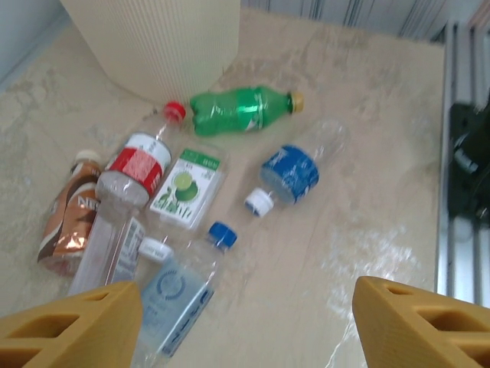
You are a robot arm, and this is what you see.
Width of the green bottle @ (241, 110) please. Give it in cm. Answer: 5.9 cm
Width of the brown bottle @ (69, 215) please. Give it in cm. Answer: 5.0 cm
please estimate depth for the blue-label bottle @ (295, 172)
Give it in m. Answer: 0.347 m
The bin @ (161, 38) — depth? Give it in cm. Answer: 37.5 cm
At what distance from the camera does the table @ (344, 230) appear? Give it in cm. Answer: 37.7 cm
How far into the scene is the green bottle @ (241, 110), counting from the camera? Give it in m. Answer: 0.408 m
